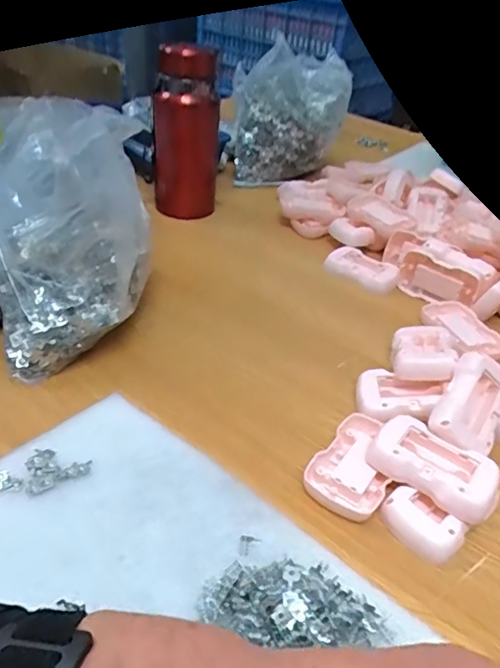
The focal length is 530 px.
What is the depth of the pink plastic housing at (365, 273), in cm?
64.5
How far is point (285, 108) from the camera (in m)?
0.803
